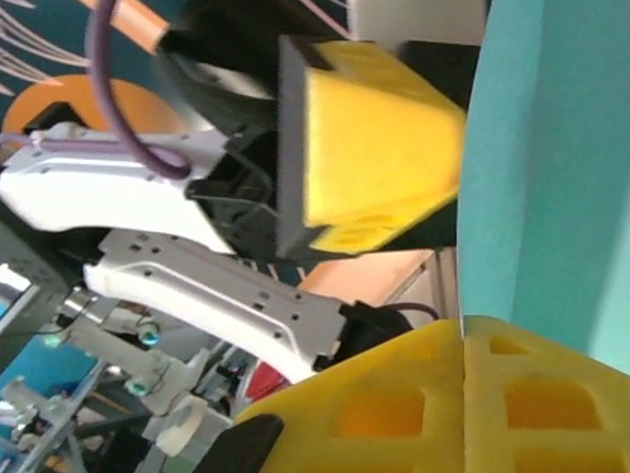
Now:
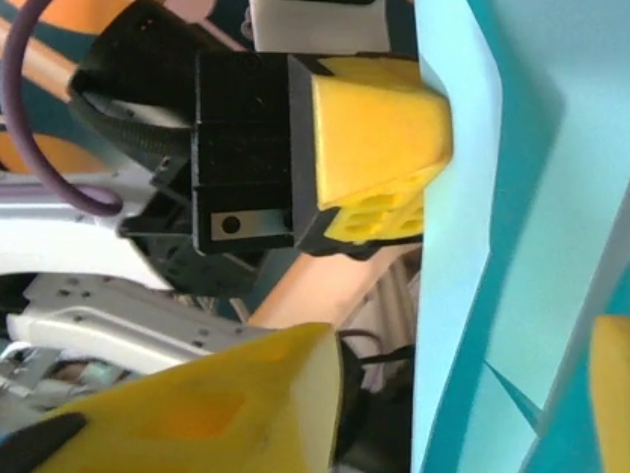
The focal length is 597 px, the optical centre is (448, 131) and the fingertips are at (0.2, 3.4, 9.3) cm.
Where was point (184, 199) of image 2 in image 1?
[254, 166]
